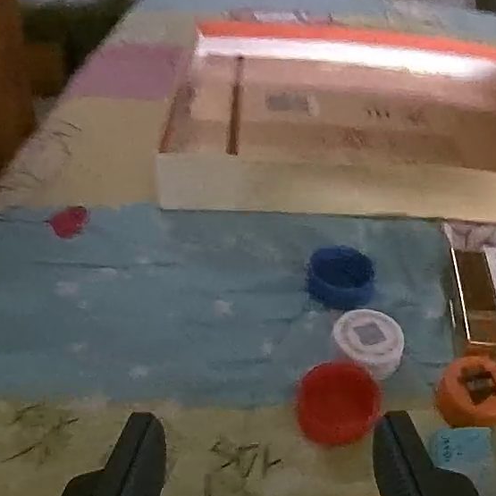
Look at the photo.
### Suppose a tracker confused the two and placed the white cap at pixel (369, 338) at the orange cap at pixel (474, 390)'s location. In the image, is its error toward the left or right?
right

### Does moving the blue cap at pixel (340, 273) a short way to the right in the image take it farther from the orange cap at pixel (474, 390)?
no

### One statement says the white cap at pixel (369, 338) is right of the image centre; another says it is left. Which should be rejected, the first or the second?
the second

